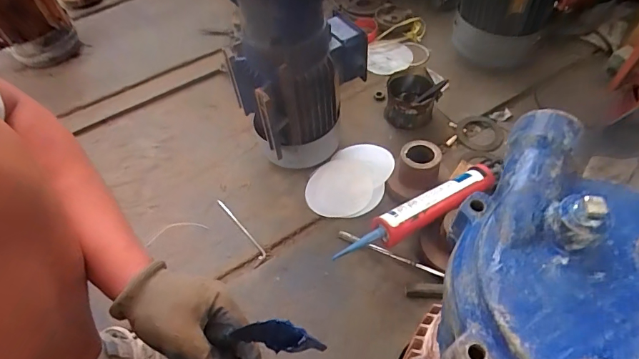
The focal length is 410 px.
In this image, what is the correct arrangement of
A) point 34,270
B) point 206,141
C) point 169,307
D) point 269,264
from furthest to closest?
point 206,141
point 269,264
point 169,307
point 34,270

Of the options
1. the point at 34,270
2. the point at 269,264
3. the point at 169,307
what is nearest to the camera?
the point at 34,270

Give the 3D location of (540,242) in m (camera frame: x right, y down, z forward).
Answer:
(0.133, 0.038, 0.247)

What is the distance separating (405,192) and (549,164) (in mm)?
507

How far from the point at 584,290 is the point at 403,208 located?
0.452 m

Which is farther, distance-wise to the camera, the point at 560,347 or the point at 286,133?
the point at 286,133

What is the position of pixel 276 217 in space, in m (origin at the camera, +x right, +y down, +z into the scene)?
(-0.081, 0.073, 0.782)

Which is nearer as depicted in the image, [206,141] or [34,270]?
[34,270]

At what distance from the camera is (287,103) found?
0.678m

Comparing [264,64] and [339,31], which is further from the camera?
[339,31]

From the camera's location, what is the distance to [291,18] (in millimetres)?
582

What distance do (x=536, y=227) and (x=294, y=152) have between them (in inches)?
22.22

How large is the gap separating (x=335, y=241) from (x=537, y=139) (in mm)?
501

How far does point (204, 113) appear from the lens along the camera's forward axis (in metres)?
0.985

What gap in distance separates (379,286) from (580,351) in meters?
0.487

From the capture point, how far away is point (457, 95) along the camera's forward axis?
2.988 ft

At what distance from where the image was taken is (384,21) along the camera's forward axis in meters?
1.037

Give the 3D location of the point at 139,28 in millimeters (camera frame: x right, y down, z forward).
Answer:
(-576, -482, 1315)

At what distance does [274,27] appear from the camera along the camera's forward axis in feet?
1.932

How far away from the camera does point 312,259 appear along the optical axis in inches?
28.66

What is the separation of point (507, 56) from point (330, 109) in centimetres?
47.2

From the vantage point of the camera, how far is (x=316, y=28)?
63.6 centimetres

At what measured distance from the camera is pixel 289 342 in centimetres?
30.2
